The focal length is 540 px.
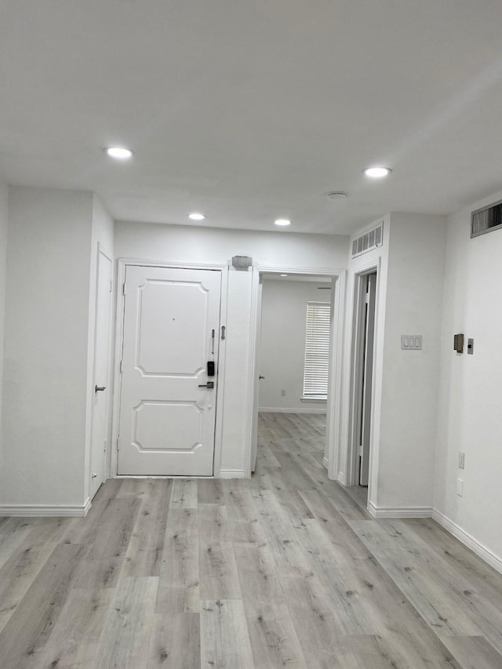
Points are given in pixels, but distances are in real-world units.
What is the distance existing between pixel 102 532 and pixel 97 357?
1.39 m

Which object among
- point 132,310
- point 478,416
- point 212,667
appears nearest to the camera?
point 212,667

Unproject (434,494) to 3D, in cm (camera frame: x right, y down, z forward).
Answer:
(149, 129, 438)

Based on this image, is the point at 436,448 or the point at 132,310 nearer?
the point at 436,448

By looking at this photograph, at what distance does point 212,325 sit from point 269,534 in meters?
2.12

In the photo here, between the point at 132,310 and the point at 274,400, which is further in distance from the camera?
the point at 274,400

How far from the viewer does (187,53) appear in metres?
1.92

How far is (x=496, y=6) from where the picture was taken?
5.18 feet

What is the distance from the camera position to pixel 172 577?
3.14 metres

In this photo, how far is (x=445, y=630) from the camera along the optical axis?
2.68m

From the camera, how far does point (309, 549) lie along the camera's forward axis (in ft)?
12.0

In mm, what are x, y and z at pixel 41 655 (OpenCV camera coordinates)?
(-908, 1388, 2346)

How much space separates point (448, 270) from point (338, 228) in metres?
1.15

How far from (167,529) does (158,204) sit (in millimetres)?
2483

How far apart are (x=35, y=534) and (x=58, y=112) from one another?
2.72 metres

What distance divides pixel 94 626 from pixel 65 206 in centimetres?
281

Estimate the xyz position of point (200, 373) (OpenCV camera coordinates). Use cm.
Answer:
(-49, 38, 526)

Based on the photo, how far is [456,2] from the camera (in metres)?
1.57

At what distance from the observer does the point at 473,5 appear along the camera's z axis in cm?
158

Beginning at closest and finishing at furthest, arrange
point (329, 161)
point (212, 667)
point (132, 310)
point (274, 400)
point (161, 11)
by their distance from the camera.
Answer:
point (161, 11) → point (212, 667) → point (329, 161) → point (132, 310) → point (274, 400)

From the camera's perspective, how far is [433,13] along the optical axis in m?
1.63

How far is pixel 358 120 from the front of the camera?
2465 millimetres

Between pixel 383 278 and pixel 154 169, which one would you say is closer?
pixel 154 169
